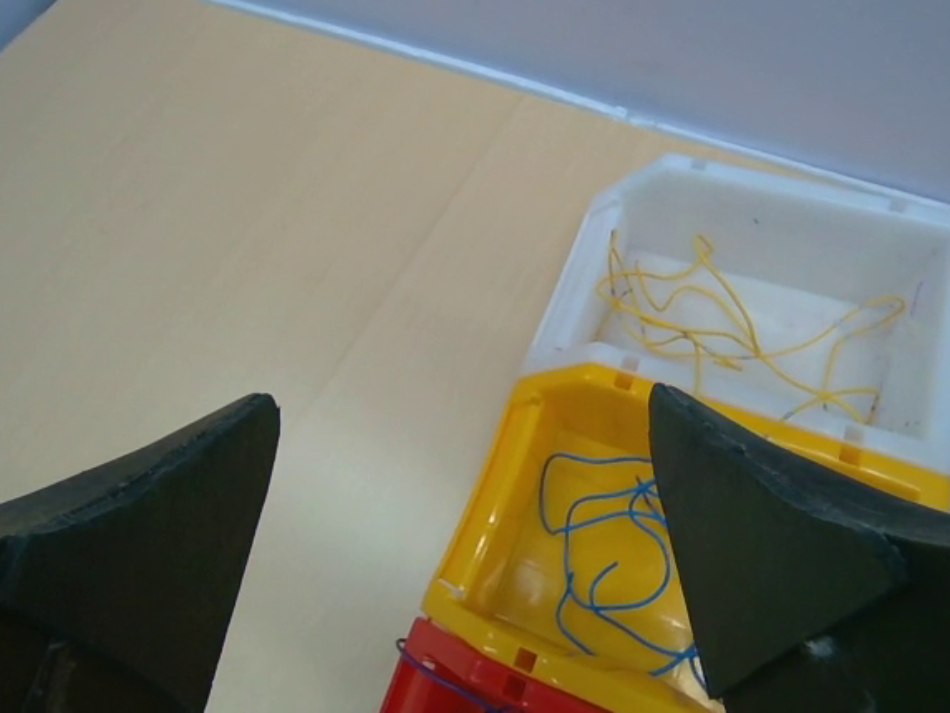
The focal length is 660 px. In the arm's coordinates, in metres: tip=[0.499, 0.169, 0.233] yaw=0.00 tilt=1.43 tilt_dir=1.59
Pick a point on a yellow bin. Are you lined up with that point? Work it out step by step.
Yellow bin: at (498, 589)
Where the gripper would land if lowered vertically: (541, 573)
Error right in the image: about -0.020 m
Error up in the image: about -0.008 m
Image right, in the arm's axes = (cos(yaw), sin(yaw)) = (cos(0.00), sin(0.00)) = (1.000, 0.000)
Image up, in the arm's axes = (-sin(yaw), cos(yaw)) = (0.000, 1.000)
Move = error right * image right + error up * image up = -0.020 * (1.000, 0.000) + (-0.008) * (0.000, 1.000) = (-0.020, -0.008) m
Target = tip + move = (0.499, 0.169) + (-0.020, -0.008) = (0.479, 0.161) m
Distance to move = sqrt((-0.020)^2 + (-0.008)^2) = 0.022 m
Lined up (within 0.02 m)? 0.022 >= 0.02, so no
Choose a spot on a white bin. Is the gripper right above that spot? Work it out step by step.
White bin: at (806, 252)
Where the gripper would land if lowered vertically: (541, 573)
Error right in the image: about 0.146 m
Error up in the image: about 0.139 m
Image right, in the arm's axes = (cos(yaw), sin(yaw)) = (cos(0.00), sin(0.00)) = (1.000, 0.000)
Image up, in the arm's axes = (-sin(yaw), cos(yaw)) = (0.000, 1.000)
Move = error right * image right + error up * image up = 0.146 * (1.000, 0.000) + 0.139 * (0.000, 1.000) = (0.146, 0.139) m
Target = tip + move = (0.499, 0.169) + (0.146, 0.139) = (0.645, 0.308) m
Distance to move = sqrt(0.146^2 + 0.139^2) = 0.202 m
Lined up (within 0.02 m)? 0.202 >= 0.02, so no
